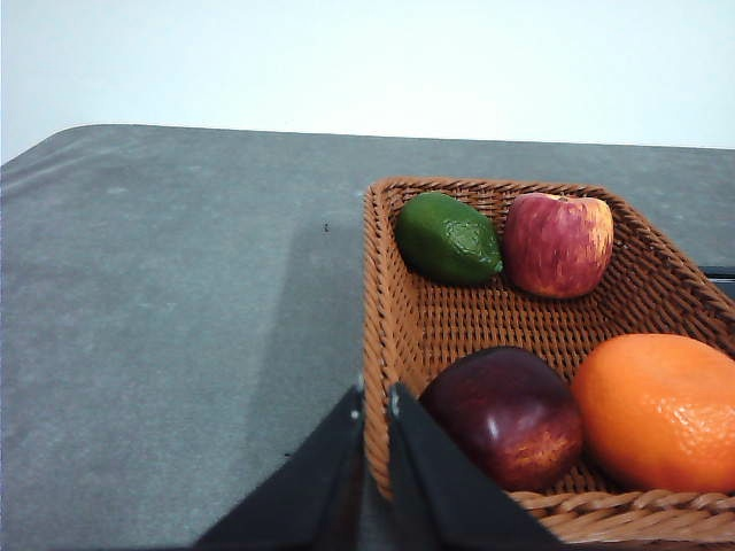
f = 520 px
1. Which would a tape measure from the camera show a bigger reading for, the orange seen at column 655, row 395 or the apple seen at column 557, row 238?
The apple
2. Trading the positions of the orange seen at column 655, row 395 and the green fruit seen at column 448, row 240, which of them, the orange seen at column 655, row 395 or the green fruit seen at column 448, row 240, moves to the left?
The orange
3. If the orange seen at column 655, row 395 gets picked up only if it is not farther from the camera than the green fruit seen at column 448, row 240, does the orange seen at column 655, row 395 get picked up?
Yes
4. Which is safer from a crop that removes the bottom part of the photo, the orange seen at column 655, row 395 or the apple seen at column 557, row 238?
The apple
